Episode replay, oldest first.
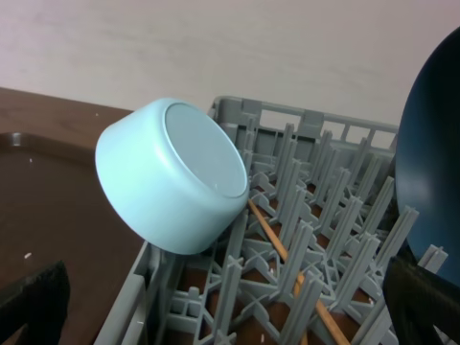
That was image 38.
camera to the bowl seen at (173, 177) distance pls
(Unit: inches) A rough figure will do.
That's 7 inches.
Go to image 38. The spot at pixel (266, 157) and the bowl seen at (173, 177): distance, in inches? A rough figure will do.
Approximately 13 inches.
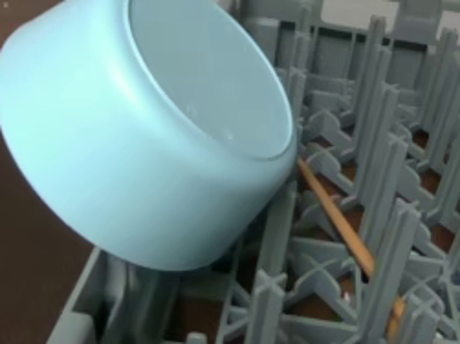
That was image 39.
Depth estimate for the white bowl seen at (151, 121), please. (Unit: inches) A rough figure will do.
About 7 inches from the camera.
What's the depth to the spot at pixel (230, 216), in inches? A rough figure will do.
Approximately 8 inches.
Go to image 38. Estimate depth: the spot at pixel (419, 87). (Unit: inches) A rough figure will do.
That's 12 inches.
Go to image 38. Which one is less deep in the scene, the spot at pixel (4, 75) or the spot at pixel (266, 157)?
The closer one is the spot at pixel (266, 157).
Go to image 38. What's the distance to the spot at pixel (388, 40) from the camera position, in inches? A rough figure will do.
The spot at pixel (388, 40) sits about 20 inches away.
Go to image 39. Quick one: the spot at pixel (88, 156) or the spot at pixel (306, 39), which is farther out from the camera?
The spot at pixel (306, 39) is more distant.
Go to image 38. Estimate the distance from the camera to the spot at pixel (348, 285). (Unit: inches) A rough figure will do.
The camera is 11 inches from the spot at pixel (348, 285).
